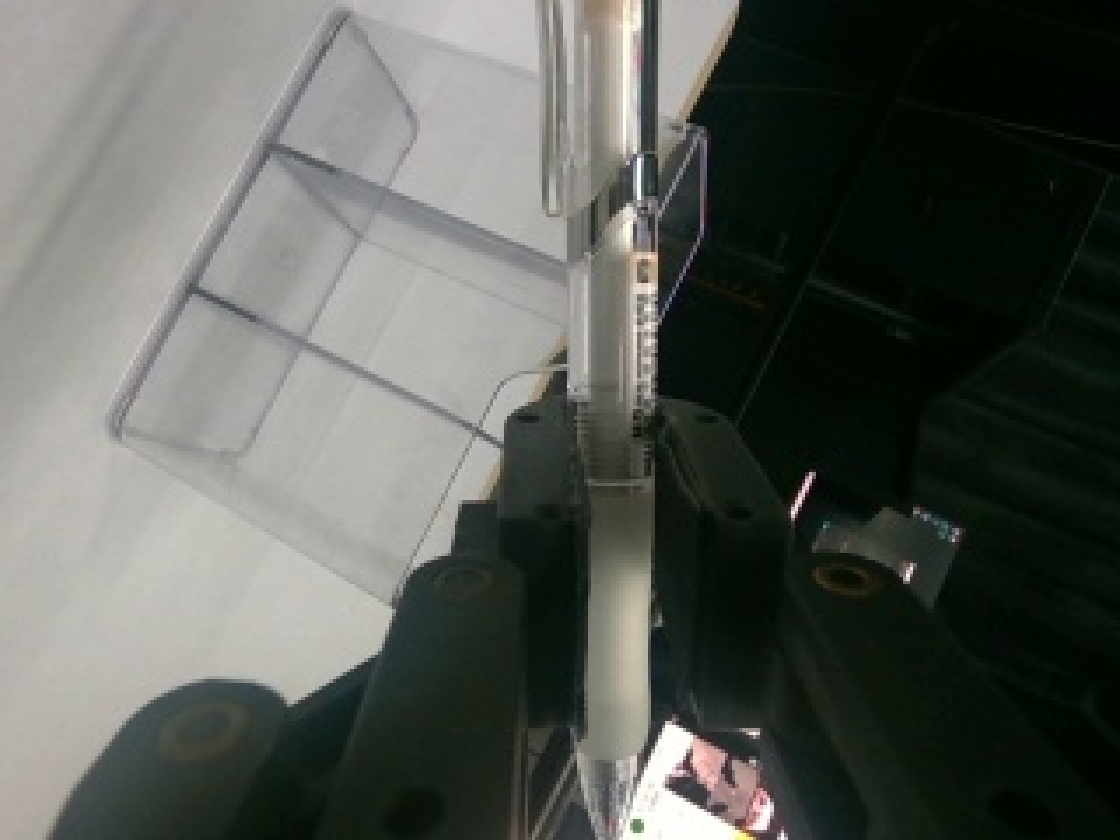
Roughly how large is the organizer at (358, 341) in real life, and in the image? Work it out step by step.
Physical size ≈ 12.4 cm
Edge pixels: (260, 526), (507, 67)
Apparent size = √((507 − 260)² + (526 − 67)²) = 521 px
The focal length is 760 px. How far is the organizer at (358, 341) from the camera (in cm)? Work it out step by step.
Depth = focal length × physical size / apparent size = 760 × 12.4 / 521 = 18.1 cm
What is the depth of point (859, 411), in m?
2.589
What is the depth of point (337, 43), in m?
0.194
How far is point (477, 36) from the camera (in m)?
0.258
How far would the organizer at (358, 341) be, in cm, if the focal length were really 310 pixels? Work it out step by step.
Depth = focal length × physical size / apparent size = 310 × 12.4 / 521 = 7.4 cm
